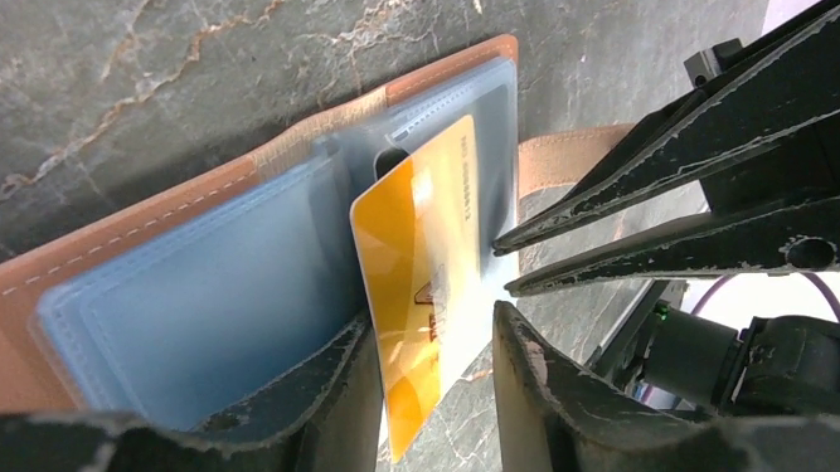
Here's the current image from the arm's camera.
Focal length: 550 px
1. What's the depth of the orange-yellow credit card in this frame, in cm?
13.4 centimeters
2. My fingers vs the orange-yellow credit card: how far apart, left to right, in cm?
left: 0.5 centimeters
